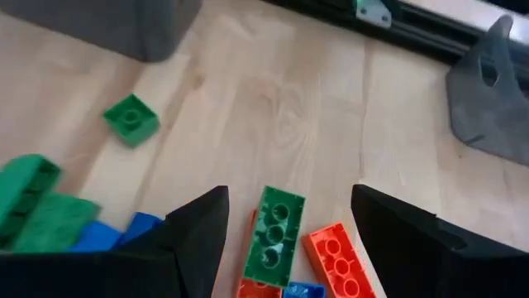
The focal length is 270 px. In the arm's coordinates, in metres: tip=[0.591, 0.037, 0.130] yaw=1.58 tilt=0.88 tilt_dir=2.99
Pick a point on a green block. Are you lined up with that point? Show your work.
Green block: pixel (276, 228)
Spot straight below the gripper: (256, 237)
Error right in the picture ≈ 0.014 m
Error up in the picture ≈ 0.006 m
Picture right, in the arm's axes = (cos(yaw), sin(yaw)) = (cos(1.58), sin(1.58)) = (-0.009, 1.000)
Picture up, in the arm's axes = (-sin(yaw), cos(yaw)) = (-1.000, -0.009)
Move = error right × picture right + error up × picture up = 0.014 × (-0.009, 1.000) + 0.006 × (-1.000, -0.009) = (-0.006, 0.014) m
Target = tip + move = (0.591, 0.037) + (-0.006, 0.014) = (0.585, 0.051) m
Length of the move = √((-0.006)² + 0.014²) = 0.015 m
Lined up (within 0.02 m)? 0.015 < 0.02, so yes
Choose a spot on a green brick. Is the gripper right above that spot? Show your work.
Green brick: pixel (63, 213)
Spot straight below the gripper: (256, 237)
Error right in the picture ≈ -0.133 m
Error up in the picture ≈ 0.012 m
Picture right, in the arm's axes = (cos(yaw), sin(yaw)) = (cos(1.58), sin(1.58)) = (-0.009, 1.000)
Picture up, in the arm's axes = (-sin(yaw), cos(yaw)) = (-1.000, -0.009)
Move = error right × picture right + error up × picture up = -0.133 × (-0.009, 1.000) + 0.012 × (-1.000, -0.009) = (-0.011, -0.133) m
Target = tip + move = (0.591, 0.037) + (-0.011, -0.133) = (0.580, -0.096) m
Length of the move = √((-0.011)² + (-0.133)²) = 0.133 m
Lined up (within 0.02 m)? 0.133 ≥ 0.02, so no
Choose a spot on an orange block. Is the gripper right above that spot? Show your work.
Orange block: pixel (335, 261)
Spot straight below the gripper: (256, 237)
Error right in the picture ≈ 0.065 m
Error up in the picture ≈ -0.012 m
Picture right, in the arm's axes = (cos(yaw), sin(yaw)) = (cos(1.58), sin(1.58)) = (-0.009, 1.000)
Picture up, in the arm's axes = (-sin(yaw), cos(yaw)) = (-1.000, -0.009)
Move = error right × picture right + error up × picture up = 0.065 × (-0.009, 1.000) + (-0.012) × (-1.000, -0.009) = (0.011, 0.065) m
Target = tip + move = (0.591, 0.037) + (0.011, 0.065) = (0.602, 0.102) m
Length of the move = √(0.011² + 0.065²) = 0.066 m
Lined up (within 0.02 m)? 0.066 ≥ 0.02, so no
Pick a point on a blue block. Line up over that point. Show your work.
Blue block: pixel (100, 236)
Spot straight below the gripper: (256, 237)
Error right in the picture ≈ -0.101 m
Error up in the picture ≈ -0.003 m
Picture right, in the arm's axes = (cos(yaw), sin(yaw)) = (cos(1.58), sin(1.58)) = (-0.009, 1.000)
Picture up, in the arm's axes = (-sin(yaw), cos(yaw)) = (-1.000, -0.009)
Move = error right × picture right + error up × picture up = -0.101 × (-0.009, 1.000) + (-0.003) × (-1.000, -0.009) = (0.004, -0.101) m
Target = tip + move = (0.591, 0.037) + (0.004, -0.101) = (0.595, -0.064) m
Length of the move = √(0.004² + (-0.101)²) = 0.101 m
Lined up before moving (within 0.02 m)? 0.101 ≥ 0.02, so no
